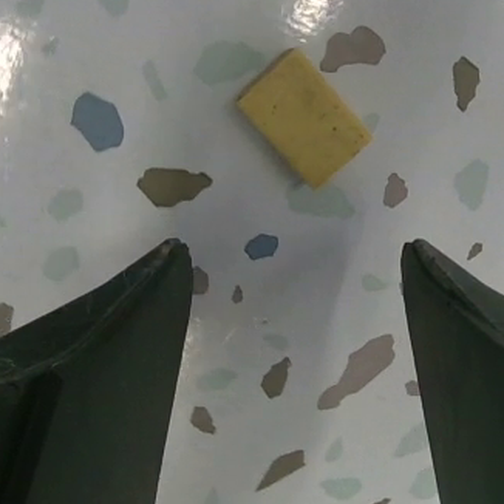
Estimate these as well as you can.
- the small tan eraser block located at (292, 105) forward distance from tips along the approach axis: 0.034 m
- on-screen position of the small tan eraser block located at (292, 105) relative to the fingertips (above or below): above
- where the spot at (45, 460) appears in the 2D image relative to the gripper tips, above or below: below
